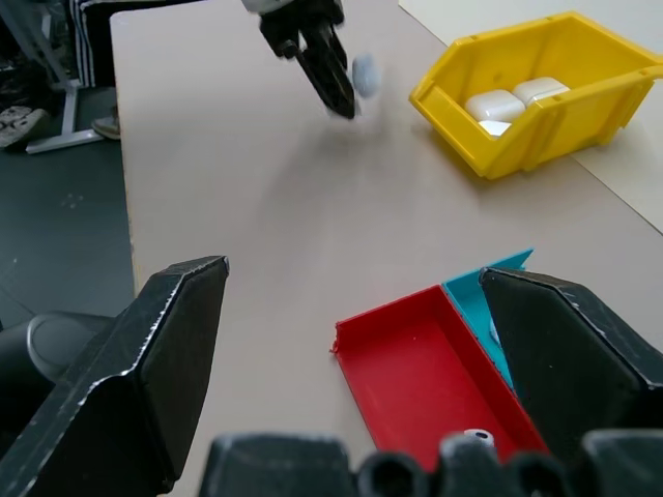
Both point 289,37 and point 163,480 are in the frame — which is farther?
point 289,37

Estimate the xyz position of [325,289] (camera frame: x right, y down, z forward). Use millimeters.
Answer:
(0, 27, 276)

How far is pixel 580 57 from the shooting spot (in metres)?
0.363

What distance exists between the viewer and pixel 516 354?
3.43 inches

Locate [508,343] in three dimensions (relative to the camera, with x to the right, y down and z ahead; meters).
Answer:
(0.041, 0.021, 0.091)

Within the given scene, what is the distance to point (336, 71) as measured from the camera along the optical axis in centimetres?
32.7

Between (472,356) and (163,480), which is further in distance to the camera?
(472,356)

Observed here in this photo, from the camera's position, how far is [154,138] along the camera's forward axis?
39.4 centimetres

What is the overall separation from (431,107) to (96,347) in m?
0.348

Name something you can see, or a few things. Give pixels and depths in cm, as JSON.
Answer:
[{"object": "held case", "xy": [365, 76], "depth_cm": 35.3}]

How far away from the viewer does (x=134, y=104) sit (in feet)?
1.431

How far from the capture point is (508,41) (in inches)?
14.37

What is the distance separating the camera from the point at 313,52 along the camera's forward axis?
12.51 inches

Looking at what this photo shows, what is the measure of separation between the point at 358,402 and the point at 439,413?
4.4 centimetres

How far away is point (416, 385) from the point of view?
0.760 feet

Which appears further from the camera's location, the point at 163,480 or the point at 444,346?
the point at 444,346

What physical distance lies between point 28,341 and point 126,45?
0.393 metres

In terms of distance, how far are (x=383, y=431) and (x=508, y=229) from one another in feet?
0.577
